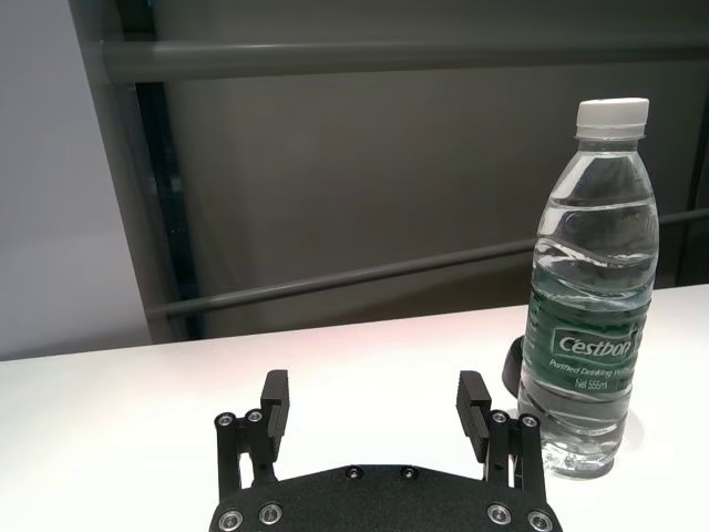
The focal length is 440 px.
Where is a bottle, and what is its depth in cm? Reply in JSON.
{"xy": [596, 244], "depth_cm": 22.2}
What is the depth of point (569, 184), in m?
0.230
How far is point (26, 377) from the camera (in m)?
0.417
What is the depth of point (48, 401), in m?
0.379
